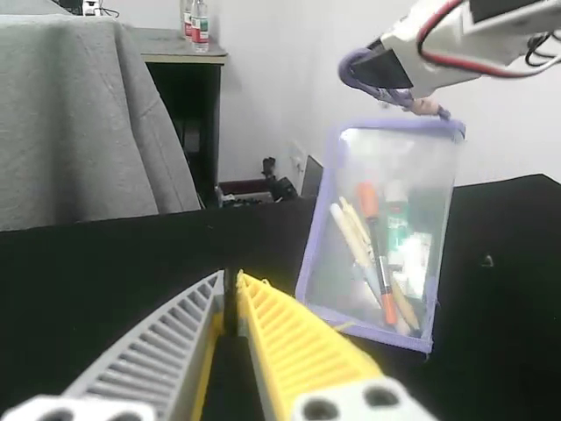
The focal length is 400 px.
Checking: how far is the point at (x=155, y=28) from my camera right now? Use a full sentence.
Looking through the camera, the point at (x=155, y=28) is about 165 cm away.
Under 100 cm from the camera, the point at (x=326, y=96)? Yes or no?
no
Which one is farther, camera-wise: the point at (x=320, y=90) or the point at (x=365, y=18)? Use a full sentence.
Measured from the camera, the farther of the point at (x=320, y=90) and the point at (x=365, y=18) is the point at (x=320, y=90).
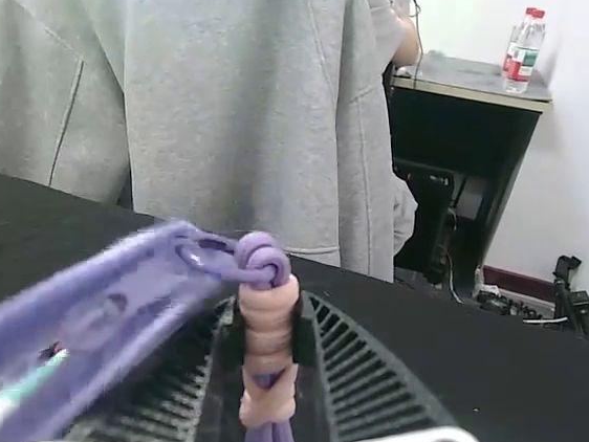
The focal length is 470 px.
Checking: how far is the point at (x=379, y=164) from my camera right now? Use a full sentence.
Looking through the camera, the point at (x=379, y=164) is about 50 cm away.
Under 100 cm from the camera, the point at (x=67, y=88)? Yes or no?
yes
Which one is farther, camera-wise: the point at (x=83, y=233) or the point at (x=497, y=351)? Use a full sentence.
Measured from the camera, the farther of the point at (x=83, y=233) and the point at (x=497, y=351) is the point at (x=83, y=233).
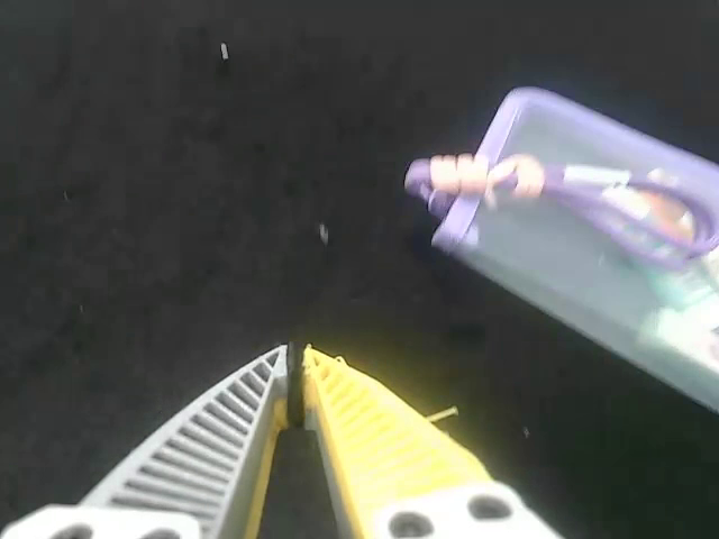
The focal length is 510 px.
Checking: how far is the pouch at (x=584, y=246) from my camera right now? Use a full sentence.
Looking through the camera, the pouch at (x=584, y=246) is about 26 cm away.
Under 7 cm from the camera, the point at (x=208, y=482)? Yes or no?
no
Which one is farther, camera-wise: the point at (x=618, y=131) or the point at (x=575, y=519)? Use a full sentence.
Measured from the camera, the farther of the point at (x=618, y=131) and the point at (x=575, y=519) is the point at (x=618, y=131).
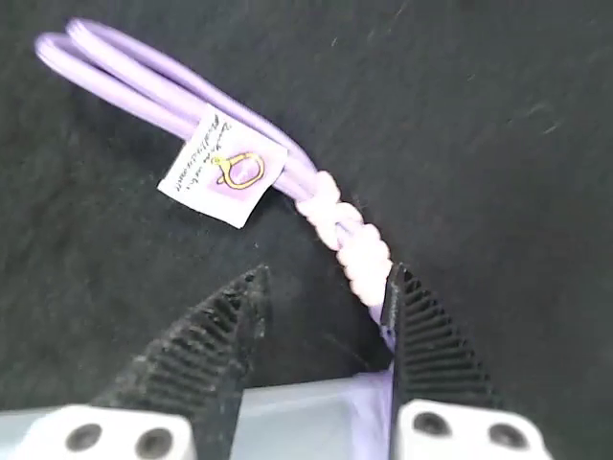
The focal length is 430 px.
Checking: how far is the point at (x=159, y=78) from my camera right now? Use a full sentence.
Looking through the camera, the point at (x=159, y=78) is about 13 cm away.
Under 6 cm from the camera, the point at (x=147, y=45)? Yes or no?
no
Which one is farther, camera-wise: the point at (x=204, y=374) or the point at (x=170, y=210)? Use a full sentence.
Measured from the camera, the farther of the point at (x=204, y=374) and the point at (x=170, y=210) is the point at (x=170, y=210).
